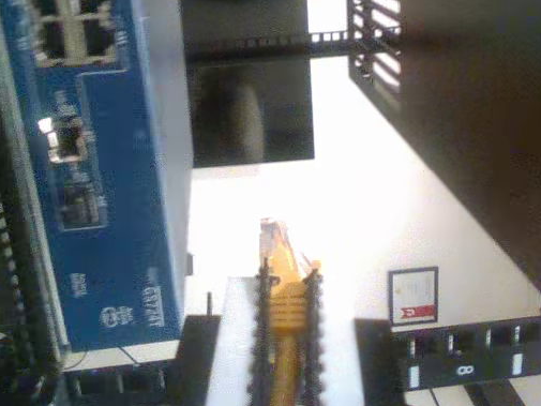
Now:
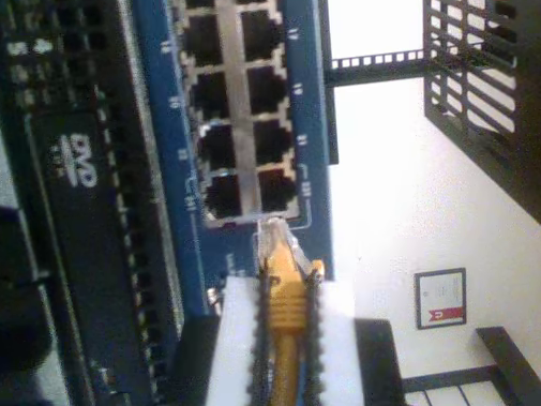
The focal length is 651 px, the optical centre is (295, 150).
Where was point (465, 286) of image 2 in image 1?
[437, 284]
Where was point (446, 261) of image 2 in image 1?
[417, 259]
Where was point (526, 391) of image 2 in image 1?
[494, 389]
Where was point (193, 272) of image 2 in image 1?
[29, 103]
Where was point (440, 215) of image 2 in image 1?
[413, 214]
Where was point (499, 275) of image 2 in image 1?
[470, 274]
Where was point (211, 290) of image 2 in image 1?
[47, 123]
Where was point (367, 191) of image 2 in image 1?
[342, 189]
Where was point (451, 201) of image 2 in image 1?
[424, 201]
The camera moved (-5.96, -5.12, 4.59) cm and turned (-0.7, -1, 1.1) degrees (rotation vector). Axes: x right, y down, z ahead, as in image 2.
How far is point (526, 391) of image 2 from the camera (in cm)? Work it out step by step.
Match in image 1: (494, 389)
Lens distortion: small
With the camera's turn undone = (494, 389) rotated by (0.7, 1, -1.1) degrees = (510, 377)
Disparity in x = 510 - 526 = -16 px
Pixels from centre = 510 - 295 = 215 px
Depth = (focal length * move right - pixels from centre * move ahead) / disparity = (651 * (-5.96) - 215 * 4.59) / (-16) = (-3879.96 - 986.85) / (-16) = -4866.81 / (-16) = 304.2 cm
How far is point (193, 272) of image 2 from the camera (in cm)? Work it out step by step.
Match in image 1: (29, 103)
Lens distortion: small
With the camera's turn undone = (29, 103) rotated by (0.7, 1, -1.1) degrees = (41, 100)
Disparity in y = 100 - 272 = -172 px
Pixels from centre = 100 - 150 = -50 px
Depth = (focal length * move down - pixels from centre * move ahead) / disparity = (651 * (-5.12) - (-50) * 4.59) / (-172) = (-3333.12 - (-229.5)) / (-172) = -3103.62 / (-172) = 18.0 cm
